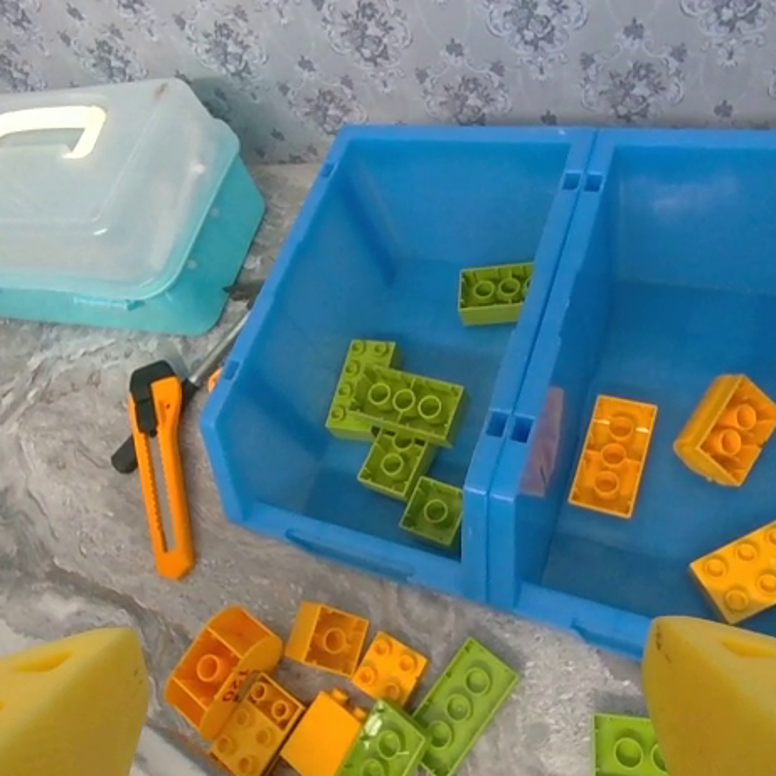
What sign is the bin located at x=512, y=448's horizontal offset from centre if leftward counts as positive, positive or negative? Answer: negative
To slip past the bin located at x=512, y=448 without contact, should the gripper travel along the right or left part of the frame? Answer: left
